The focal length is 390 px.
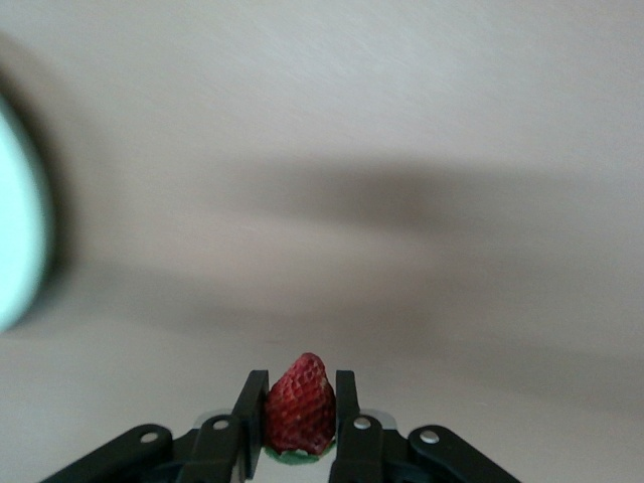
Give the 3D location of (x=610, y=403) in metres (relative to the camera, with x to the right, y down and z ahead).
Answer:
(0.162, 0.089, 0.220)

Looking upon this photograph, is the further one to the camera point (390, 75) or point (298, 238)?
point (298, 238)

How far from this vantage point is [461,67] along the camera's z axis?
17.8 cm

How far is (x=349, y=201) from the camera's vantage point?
205 millimetres

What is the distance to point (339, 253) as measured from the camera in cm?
21.5

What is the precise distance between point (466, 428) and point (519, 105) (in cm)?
18.8

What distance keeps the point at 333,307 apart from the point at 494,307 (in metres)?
0.09

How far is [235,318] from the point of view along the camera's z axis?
0.24m

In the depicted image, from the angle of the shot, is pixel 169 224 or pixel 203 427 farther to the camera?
pixel 169 224

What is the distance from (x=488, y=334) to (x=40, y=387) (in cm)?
30.8

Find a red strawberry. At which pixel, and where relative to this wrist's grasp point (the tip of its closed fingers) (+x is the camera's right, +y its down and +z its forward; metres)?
[299, 415], offset (0.001, -0.004, -0.031)

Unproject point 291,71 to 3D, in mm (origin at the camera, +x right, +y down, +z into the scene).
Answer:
(-16, -85, 189)

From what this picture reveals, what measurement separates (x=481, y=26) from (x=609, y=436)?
0.777ft

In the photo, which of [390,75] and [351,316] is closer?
[390,75]

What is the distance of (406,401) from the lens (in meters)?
0.24

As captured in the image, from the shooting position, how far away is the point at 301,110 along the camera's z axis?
19.4 cm

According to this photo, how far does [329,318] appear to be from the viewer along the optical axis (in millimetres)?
228

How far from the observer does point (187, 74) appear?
0.20 m
